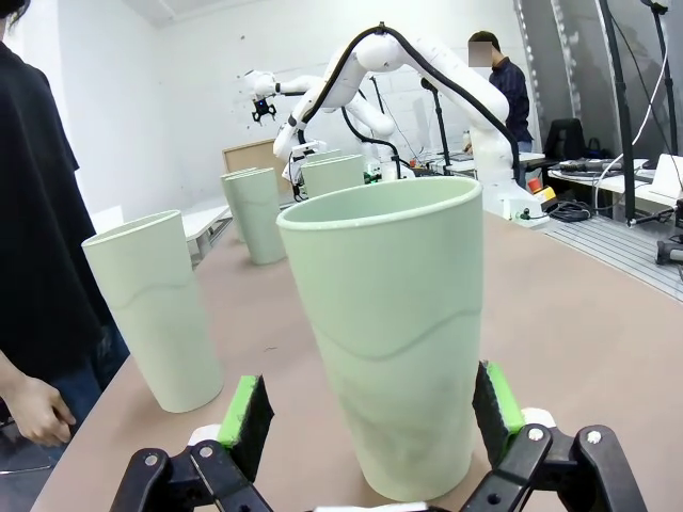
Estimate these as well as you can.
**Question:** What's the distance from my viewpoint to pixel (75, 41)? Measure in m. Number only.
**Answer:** 1.59

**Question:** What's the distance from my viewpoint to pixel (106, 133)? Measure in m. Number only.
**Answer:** 2.00

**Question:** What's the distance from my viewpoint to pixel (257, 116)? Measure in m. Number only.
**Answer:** 2.23

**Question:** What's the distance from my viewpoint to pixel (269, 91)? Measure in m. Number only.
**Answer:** 1.99

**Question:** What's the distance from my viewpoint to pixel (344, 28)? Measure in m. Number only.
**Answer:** 3.28

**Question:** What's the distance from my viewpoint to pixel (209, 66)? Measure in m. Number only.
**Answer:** 3.25

